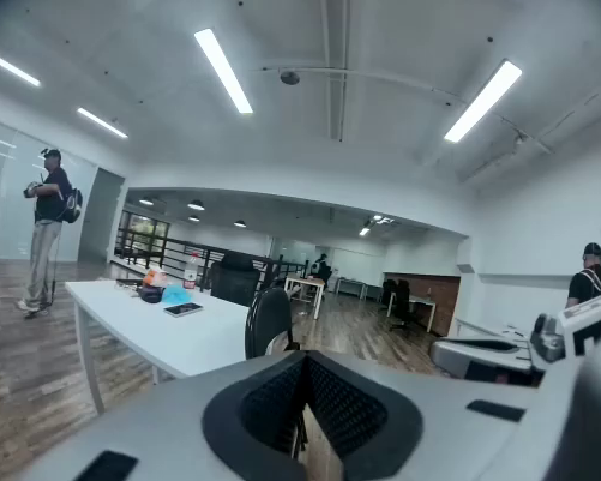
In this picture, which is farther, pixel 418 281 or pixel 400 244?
pixel 400 244

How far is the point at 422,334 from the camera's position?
3.293m

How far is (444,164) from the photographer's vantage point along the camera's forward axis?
2.796 meters

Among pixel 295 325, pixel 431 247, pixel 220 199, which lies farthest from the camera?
pixel 220 199

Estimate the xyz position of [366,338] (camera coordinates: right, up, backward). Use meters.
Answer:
(1.140, -1.679, -2.732)

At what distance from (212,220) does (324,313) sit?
421.1cm

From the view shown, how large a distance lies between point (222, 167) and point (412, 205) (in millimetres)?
3727

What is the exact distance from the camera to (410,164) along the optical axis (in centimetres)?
295.6

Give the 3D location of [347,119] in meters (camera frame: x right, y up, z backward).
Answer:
(0.750, 2.011, -2.694)

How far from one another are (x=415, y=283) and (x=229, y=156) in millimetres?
5889

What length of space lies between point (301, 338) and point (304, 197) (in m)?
2.324

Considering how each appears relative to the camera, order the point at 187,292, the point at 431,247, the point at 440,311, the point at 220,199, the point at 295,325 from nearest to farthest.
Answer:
the point at 187,292 → the point at 295,325 → the point at 440,311 → the point at 431,247 → the point at 220,199

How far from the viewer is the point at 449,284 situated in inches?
129.09

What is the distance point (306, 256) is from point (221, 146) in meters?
4.023

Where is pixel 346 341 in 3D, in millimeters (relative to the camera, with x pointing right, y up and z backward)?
(712, -1563, -2512)

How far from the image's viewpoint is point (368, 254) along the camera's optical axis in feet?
18.706

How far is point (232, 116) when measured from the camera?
10.430 ft

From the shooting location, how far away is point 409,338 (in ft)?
9.590

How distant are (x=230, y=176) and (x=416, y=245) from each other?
545.0 cm

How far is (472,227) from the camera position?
8.538 ft

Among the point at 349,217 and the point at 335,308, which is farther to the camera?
the point at 349,217

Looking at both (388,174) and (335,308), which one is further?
(335,308)

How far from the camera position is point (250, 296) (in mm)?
1744
